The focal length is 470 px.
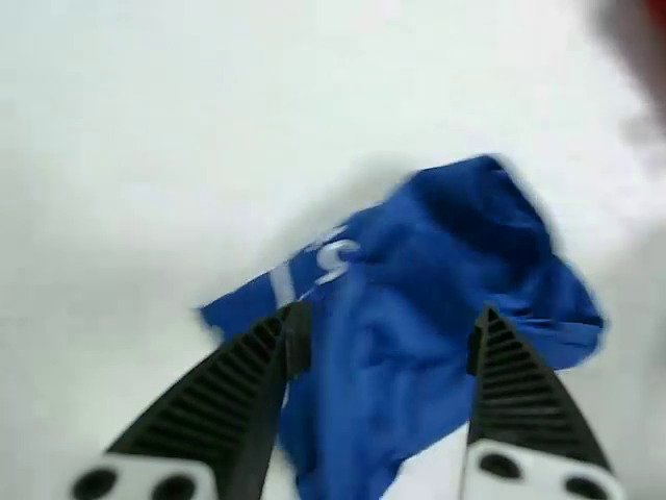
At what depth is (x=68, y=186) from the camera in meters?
0.243

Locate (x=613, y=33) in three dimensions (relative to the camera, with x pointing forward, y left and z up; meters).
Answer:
(0.221, -0.132, 0.102)

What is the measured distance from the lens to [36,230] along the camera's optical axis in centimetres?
24.5

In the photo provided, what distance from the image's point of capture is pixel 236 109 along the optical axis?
9.25 inches

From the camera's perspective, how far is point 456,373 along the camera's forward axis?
0.229m

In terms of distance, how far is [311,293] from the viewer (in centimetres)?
22.3

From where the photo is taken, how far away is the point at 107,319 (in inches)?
9.77

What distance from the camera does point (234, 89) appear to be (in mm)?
234

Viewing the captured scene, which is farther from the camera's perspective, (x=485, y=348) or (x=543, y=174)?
(x=543, y=174)

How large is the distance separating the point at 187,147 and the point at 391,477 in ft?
0.633

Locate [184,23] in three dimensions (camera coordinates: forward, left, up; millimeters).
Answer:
(233, 73, 112)

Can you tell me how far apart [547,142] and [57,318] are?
26.5cm

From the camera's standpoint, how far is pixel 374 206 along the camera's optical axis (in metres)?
0.230

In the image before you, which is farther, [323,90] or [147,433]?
[323,90]

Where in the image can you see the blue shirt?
[437, 302]

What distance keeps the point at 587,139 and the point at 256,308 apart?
0.587 feet

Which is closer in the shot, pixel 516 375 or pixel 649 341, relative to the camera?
pixel 516 375

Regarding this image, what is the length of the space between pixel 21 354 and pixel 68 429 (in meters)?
0.048
